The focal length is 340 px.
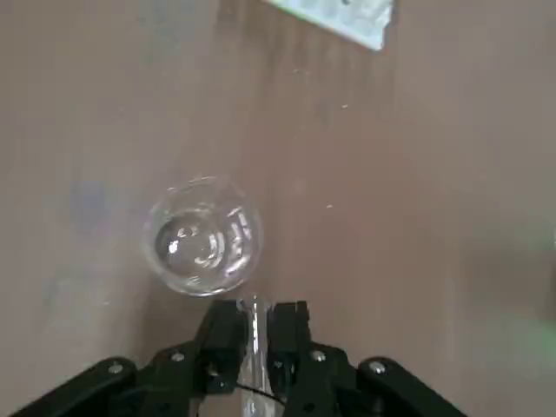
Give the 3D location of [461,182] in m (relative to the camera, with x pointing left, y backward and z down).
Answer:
(-0.244, -0.451, -0.039)

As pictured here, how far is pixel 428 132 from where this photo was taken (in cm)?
44.4

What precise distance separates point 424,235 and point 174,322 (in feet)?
0.993

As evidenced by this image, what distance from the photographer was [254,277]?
32.8cm

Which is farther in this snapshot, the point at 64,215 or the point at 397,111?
the point at 397,111

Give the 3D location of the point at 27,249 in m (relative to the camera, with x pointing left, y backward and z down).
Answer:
(0.203, -0.266, 0.030)

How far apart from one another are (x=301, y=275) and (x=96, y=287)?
187 mm

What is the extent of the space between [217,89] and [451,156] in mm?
318

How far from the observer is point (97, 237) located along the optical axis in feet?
0.936

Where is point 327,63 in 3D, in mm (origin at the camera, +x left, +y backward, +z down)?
(-56, -403, -178)

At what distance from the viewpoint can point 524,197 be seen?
0.493 m

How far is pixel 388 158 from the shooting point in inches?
16.24

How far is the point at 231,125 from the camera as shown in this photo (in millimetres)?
346

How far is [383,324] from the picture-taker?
0.371 metres

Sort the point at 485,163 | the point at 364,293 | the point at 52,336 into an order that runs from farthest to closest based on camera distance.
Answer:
1. the point at 485,163
2. the point at 364,293
3. the point at 52,336

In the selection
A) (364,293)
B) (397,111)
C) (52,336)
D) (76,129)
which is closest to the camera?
(52,336)

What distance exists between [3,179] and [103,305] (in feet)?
0.424

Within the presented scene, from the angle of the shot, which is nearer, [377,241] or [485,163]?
[377,241]

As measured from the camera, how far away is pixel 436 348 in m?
0.391

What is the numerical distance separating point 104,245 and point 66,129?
0.350 feet

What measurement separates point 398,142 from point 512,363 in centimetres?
32.3

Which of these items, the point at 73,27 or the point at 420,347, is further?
the point at 420,347

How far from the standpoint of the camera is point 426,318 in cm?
39.3
